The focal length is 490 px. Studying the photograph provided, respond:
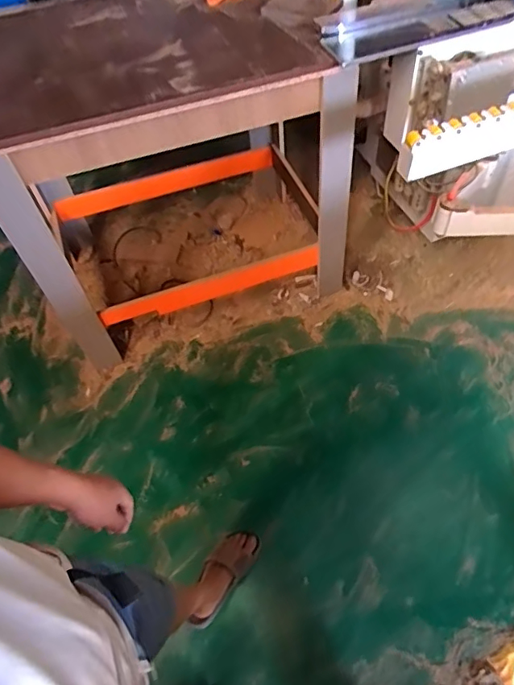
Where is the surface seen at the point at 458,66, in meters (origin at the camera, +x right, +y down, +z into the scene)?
(0.513, -0.696, 1.254)

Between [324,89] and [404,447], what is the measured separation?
1044 millimetres

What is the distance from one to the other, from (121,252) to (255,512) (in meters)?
1.275

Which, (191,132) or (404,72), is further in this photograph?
(404,72)

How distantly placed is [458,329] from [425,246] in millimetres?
406

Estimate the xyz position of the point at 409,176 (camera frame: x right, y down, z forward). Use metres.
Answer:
(0.332, -0.357, 1.068)

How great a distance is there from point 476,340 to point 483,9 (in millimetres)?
979

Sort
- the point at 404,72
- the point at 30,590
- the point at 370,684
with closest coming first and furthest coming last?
the point at 30,590, the point at 370,684, the point at 404,72

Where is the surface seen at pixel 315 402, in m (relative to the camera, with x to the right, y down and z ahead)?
(0.197, 0.204, 1.629)

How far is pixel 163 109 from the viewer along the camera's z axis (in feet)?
3.911

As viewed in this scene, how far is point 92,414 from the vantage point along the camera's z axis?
5.473ft

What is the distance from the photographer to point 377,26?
53.58 inches

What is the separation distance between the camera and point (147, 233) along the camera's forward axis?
2.171m

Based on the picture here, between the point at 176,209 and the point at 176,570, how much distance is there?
1.464m

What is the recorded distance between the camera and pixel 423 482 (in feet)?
4.723

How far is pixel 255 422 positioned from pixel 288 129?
1.172m

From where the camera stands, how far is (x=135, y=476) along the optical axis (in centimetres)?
153.5

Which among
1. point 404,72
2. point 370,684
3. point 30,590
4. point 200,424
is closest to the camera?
point 30,590

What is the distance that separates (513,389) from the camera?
62.76 inches

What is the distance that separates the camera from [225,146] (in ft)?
6.550

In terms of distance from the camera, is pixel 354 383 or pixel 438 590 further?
pixel 354 383

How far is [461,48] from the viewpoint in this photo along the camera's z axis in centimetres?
130.1
